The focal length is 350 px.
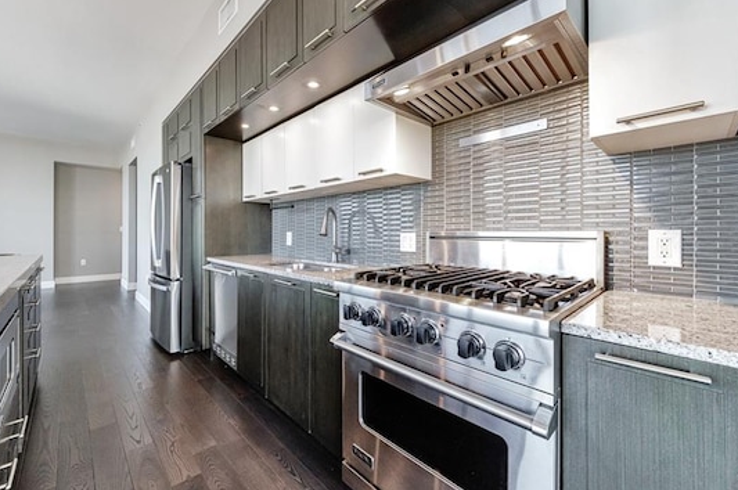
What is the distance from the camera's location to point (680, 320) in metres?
0.97

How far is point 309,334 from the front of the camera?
175 cm

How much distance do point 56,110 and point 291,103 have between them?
5.24 meters

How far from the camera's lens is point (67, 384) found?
2.45 meters

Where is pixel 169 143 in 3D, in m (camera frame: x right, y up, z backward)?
(-2.27, 1.16, -3.81)

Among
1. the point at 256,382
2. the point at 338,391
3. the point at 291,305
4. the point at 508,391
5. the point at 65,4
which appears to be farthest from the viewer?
the point at 65,4

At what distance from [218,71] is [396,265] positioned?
2.14 metres

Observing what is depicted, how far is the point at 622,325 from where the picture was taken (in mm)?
898

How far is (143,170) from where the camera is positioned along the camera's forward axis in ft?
17.4

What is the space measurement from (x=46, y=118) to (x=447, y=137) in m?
6.86

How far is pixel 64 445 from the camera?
1756 millimetres

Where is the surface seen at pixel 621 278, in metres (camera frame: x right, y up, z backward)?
(0.94, -0.12, -1.39)

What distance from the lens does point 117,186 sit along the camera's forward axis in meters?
7.71

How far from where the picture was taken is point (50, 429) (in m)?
1.89

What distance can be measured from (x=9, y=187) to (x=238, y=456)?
7.84 meters

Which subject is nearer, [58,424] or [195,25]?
[58,424]

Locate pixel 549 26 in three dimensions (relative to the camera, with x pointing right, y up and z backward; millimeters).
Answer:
(557, 683, -1113)

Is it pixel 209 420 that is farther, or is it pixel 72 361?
pixel 72 361

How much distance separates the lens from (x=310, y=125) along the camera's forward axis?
2.27 m

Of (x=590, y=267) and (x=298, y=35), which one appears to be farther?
(x=298, y=35)

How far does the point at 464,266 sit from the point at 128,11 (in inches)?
145

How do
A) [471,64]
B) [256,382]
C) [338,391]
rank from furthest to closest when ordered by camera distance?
1. [256,382]
2. [338,391]
3. [471,64]

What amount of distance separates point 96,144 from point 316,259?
7168 millimetres
